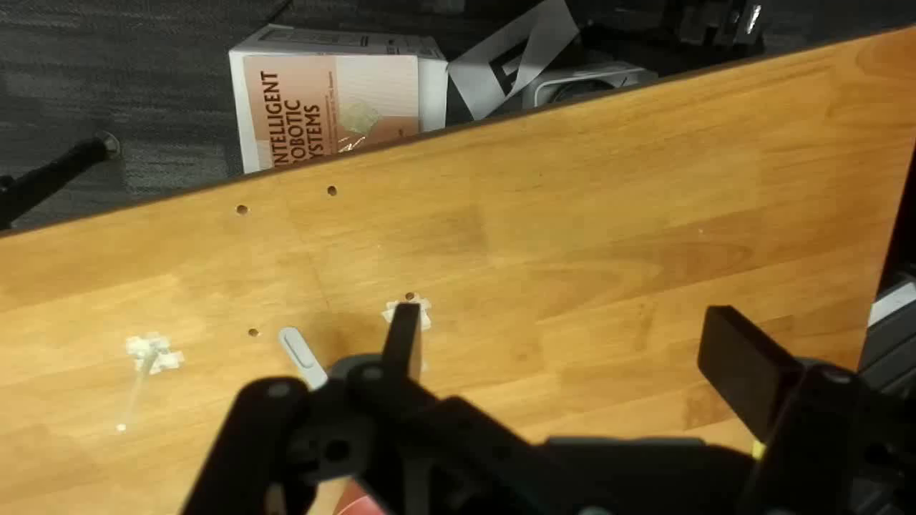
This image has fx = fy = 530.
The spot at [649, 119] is 0 inches above the table.
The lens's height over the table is 18 inches.
